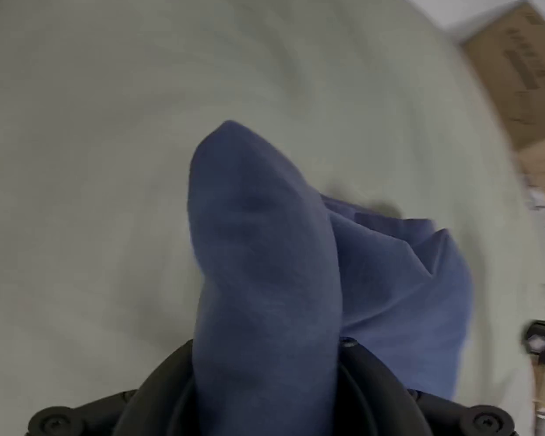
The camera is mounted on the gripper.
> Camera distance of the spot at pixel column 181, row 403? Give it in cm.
5.5 centimetres
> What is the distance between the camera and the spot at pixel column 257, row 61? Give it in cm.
17.8 centimetres
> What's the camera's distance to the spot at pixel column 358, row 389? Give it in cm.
6.0 centimetres
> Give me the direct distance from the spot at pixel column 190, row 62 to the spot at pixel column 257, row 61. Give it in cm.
5.4 centimetres
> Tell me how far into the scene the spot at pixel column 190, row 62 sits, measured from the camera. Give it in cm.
15.6 centimetres
